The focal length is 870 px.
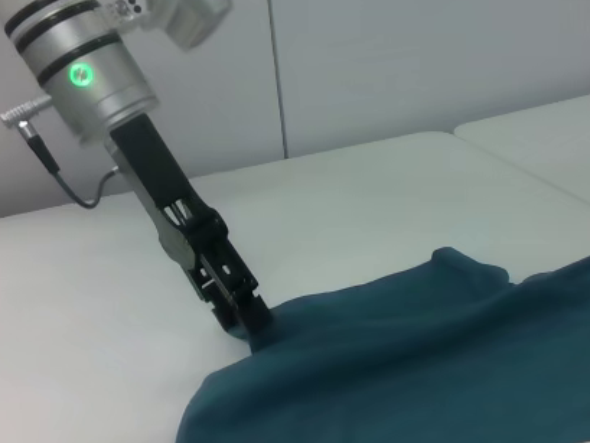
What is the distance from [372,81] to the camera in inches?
36.57

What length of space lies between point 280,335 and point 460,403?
0.14 meters

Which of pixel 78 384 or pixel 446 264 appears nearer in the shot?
pixel 78 384

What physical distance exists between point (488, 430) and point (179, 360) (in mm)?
208

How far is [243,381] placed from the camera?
0.52m

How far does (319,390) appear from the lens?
51.6 centimetres

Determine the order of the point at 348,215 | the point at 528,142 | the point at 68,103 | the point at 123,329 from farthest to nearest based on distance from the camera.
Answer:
the point at 528,142, the point at 348,215, the point at 123,329, the point at 68,103

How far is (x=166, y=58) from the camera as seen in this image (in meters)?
0.86

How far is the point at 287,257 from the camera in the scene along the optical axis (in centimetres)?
69.4

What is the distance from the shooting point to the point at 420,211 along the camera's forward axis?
0.75 m

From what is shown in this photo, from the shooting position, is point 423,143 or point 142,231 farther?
point 423,143

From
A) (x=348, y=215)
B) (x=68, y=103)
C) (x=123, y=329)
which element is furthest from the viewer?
(x=348, y=215)

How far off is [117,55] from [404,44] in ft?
1.58

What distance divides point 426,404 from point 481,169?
379 mm

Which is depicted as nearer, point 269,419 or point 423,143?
point 269,419

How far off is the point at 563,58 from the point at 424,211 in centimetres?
35.7

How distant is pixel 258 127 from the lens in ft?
2.99

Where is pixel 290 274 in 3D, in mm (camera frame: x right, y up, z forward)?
(-3, -41, 667)

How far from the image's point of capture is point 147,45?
2.778 ft

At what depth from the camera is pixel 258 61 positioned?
0.88 meters

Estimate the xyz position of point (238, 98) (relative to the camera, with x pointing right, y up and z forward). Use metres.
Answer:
(-0.057, 0.125, 0.893)

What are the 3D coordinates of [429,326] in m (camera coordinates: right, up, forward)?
(0.085, -0.067, 0.554)

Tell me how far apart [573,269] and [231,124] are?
16.06 inches
